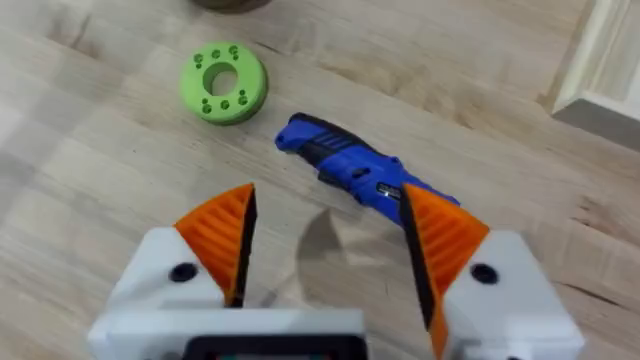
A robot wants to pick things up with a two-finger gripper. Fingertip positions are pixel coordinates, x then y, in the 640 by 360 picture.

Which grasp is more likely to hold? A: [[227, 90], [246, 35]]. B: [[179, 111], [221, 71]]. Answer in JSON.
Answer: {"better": "A", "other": "finger_hits_object"}

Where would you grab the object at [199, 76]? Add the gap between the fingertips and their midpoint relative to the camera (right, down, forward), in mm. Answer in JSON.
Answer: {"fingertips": [[188, 119], [225, 88]], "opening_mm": 52, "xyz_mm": [-126, -76, 394]}

